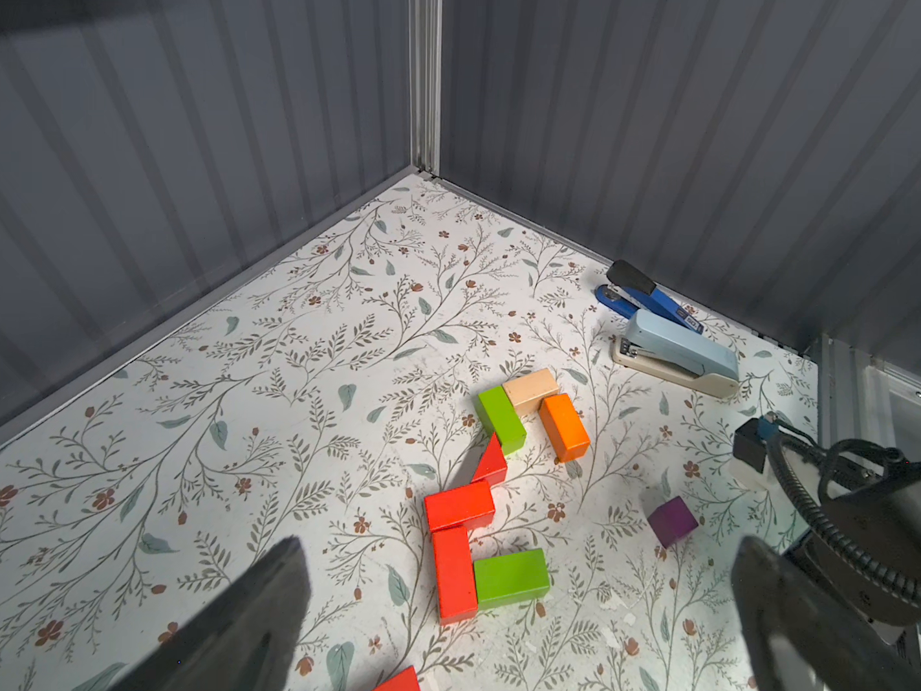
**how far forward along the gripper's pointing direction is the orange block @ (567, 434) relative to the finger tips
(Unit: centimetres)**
28.5 cm in the pointing direction.

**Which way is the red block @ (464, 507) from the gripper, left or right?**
My answer: left.

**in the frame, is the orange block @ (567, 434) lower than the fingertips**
Nope.

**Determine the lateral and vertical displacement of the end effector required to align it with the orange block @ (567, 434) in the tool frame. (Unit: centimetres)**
It's 5.1 cm right and 22.1 cm down.

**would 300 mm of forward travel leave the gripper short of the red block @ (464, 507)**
Nope.

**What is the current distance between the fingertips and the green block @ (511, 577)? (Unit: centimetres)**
Close to 30.4 cm.

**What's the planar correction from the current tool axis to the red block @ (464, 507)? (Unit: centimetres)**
Shift 4.8 cm left and 23.3 cm down.

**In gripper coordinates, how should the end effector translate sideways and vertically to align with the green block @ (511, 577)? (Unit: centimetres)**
Go 0.5 cm left and 25.6 cm down.

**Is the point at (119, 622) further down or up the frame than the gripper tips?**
In the frame, the point at (119, 622) appears further down.

